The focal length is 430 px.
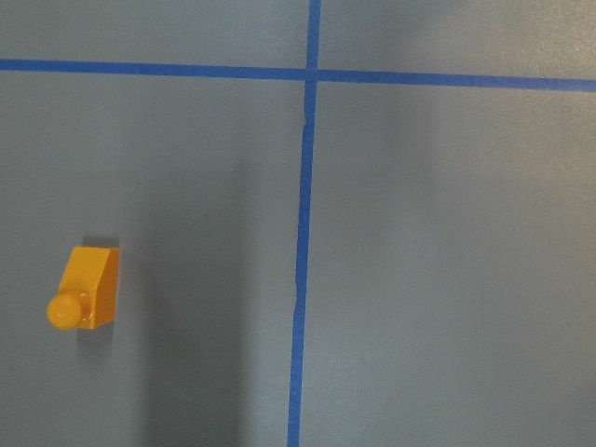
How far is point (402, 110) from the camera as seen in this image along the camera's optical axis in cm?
37.6

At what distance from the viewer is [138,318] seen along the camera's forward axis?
14.93 inches

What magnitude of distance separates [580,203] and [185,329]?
36.2 centimetres

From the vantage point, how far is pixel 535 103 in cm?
37.4

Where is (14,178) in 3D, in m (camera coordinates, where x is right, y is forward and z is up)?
(-0.253, 0.382, 0.039)

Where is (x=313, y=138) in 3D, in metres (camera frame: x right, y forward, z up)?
(0.012, 0.377, 0.073)

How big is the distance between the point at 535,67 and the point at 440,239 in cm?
17.1

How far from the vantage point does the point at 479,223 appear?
0.375m

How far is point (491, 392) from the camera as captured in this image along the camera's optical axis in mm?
373

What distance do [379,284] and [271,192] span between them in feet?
0.407

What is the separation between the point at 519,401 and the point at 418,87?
0.943 ft

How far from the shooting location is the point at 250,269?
37.7 centimetres

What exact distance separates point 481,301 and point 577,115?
0.183 m

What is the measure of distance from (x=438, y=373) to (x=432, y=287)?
75mm

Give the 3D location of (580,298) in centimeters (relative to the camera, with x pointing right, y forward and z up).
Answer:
(24.5, 37.3, -6.6)

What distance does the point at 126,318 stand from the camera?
38.0cm

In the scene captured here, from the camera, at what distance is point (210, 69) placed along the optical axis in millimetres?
378

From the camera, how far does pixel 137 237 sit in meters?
0.380
